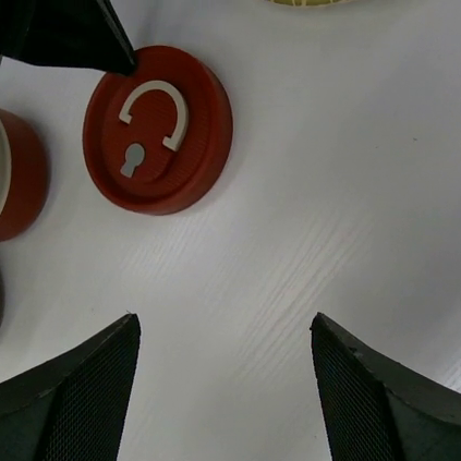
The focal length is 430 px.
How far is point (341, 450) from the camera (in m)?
0.11
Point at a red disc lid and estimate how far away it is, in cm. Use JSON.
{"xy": [159, 122], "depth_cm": 29.1}
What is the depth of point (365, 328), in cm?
25.4
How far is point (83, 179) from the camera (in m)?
0.34
